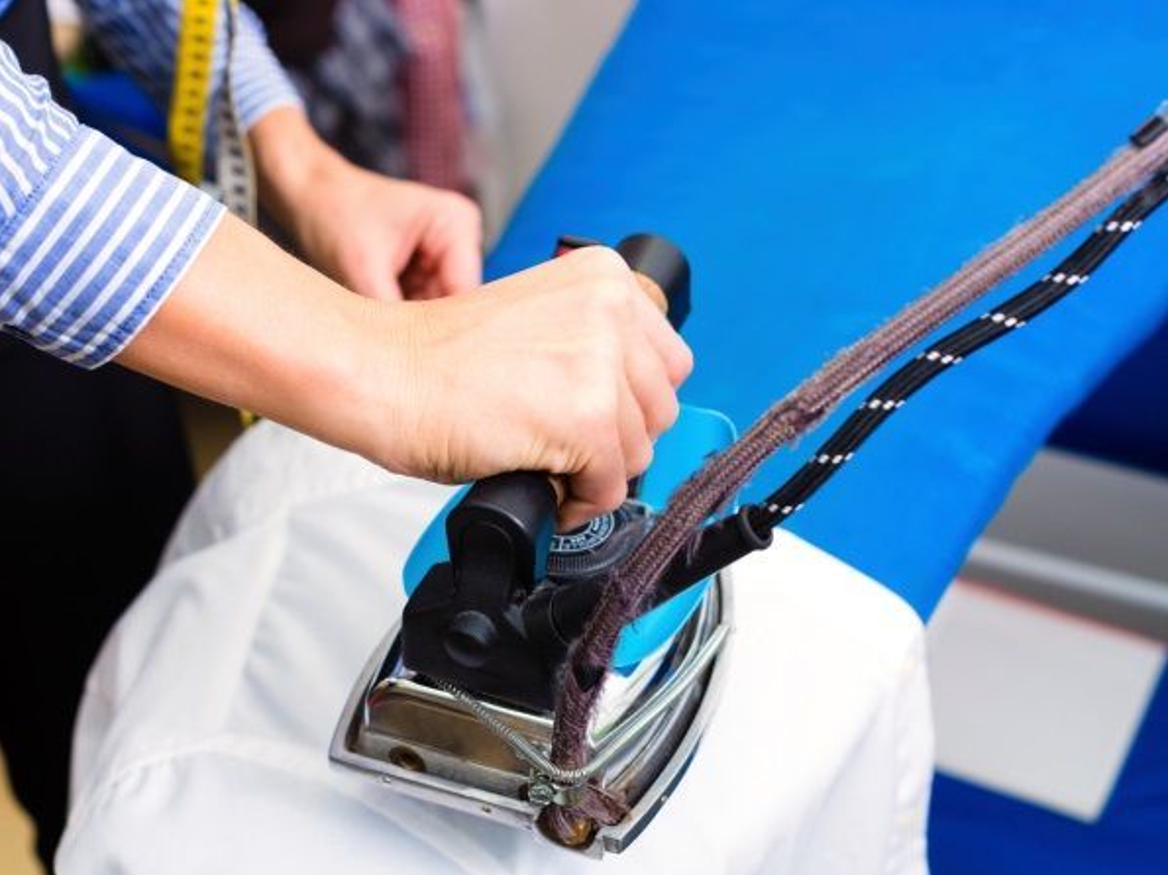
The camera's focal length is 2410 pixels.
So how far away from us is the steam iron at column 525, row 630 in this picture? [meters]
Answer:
0.83 meters from the camera.
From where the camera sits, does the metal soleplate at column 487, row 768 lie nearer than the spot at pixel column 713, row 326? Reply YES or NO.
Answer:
YES.
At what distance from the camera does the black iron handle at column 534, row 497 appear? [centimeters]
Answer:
It's 80 centimeters away.
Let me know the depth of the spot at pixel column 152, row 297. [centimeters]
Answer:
80 centimeters.
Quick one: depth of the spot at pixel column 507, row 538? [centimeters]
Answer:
Its depth is about 80 centimeters.
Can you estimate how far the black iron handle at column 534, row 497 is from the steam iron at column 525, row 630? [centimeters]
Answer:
About 5 centimeters, straight-line.
